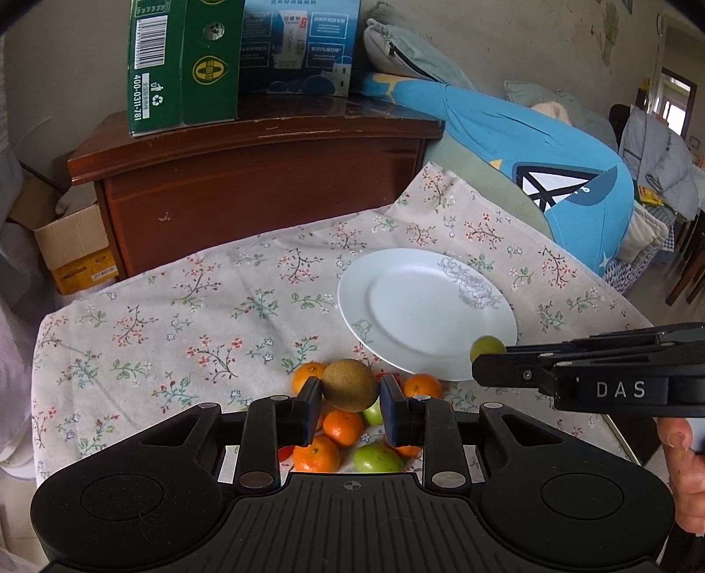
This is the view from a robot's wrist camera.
I'd like the distance from the camera to the plate at pixel <422, 303>. Use a full sentence.
=> From where the picture was taken, the plate at pixel <422, 303> is about 36.7 centimetres away.
distance from the plate at pixel <422, 303> to the spot at <453, 351>? Use a full sentence.
=> Going straight from the plate at pixel <422, 303> to the spot at <453, 351> covers 7.2 centimetres.
How far is the brown fruit at pixel <350, 385> from where the picture was taken? Use a full sentence.
=> Looking through the camera, the brown fruit at pixel <350, 385> is about 14.4 centimetres away.
What is the true 3D distance from the brown fruit at pixel <350, 385> to the wooden cabinet at pixel <264, 176>? Use a full sentence.
=> The vector from the brown fruit at pixel <350, 385> to the wooden cabinet at pixel <264, 176> has a length of 30.6 centimetres.
Please compare the spot at <495, 269> and the wooden cabinet at pixel <264, 176> and say which is nearer to the camera. Use a full sentence.
=> Of the two, the spot at <495, 269> and the wooden cabinet at pixel <264, 176>, the one nearest the camera is the wooden cabinet at pixel <264, 176>.
